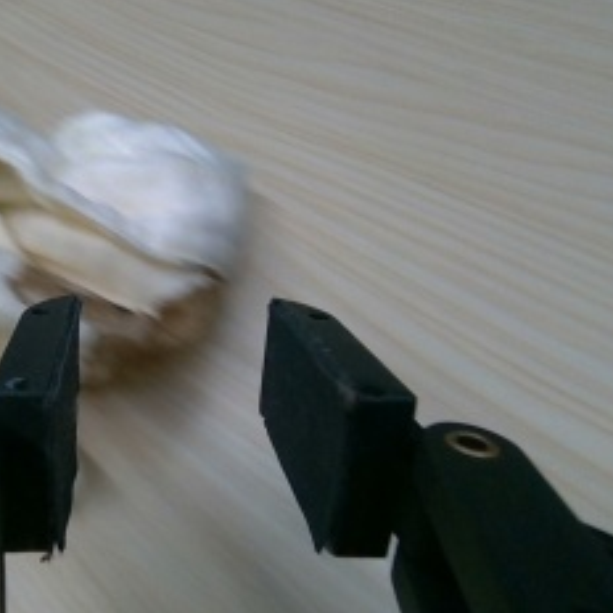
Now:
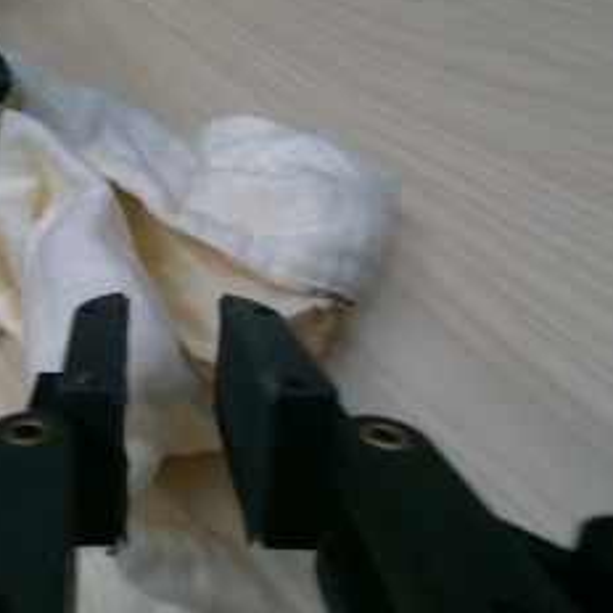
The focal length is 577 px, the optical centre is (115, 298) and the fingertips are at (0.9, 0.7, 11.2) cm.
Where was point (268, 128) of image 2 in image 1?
[122, 123]
